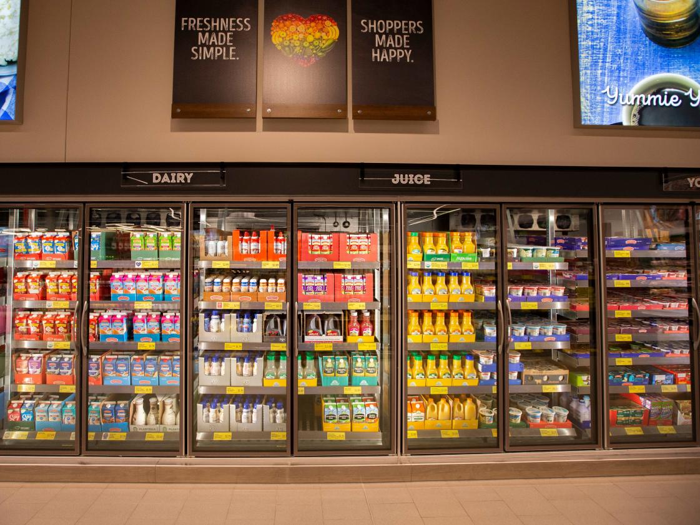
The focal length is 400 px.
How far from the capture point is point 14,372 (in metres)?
3.18

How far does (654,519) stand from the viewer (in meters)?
2.64

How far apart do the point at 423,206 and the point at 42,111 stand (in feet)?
10.2

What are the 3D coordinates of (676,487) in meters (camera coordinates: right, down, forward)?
(2.39, 1.65, 3.00)

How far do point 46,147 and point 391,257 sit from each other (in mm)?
2864

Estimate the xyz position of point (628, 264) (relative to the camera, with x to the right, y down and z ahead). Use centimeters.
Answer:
(244, 2, 358)

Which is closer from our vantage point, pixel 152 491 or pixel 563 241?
pixel 152 491

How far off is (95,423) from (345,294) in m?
2.20

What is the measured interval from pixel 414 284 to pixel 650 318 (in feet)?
7.20

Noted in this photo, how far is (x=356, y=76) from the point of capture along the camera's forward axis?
321cm

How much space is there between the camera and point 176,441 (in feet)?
10.2

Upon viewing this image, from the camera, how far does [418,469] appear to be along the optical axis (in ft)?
9.82

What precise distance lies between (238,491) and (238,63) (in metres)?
3.25

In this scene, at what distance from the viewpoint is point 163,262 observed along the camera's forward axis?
122 inches

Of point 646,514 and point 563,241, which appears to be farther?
point 563,241

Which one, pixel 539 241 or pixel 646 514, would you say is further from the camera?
pixel 539 241

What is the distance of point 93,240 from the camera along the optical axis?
3.05 metres

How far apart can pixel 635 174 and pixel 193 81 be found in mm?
3581

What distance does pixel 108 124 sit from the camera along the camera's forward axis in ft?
10.2

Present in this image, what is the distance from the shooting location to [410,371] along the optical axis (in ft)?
10.7

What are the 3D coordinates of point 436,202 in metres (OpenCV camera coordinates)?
(0.67, -0.47, 3.13)
